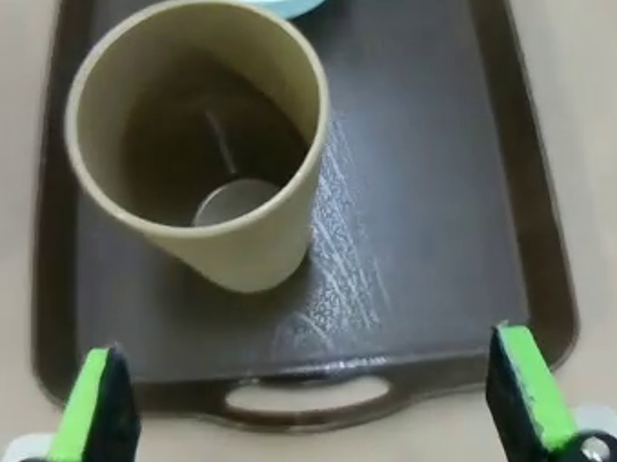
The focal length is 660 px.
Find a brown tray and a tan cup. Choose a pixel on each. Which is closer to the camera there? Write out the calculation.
Brown tray: at (435, 235), depth ≈ 36.4 cm
Tan cup: at (197, 111), depth ≈ 28.7 cm
Compare the depths: 28.7 < 36.4
Closer to the camera: tan cup
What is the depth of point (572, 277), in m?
0.332
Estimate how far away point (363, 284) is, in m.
0.350
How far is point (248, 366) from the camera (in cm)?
32.9
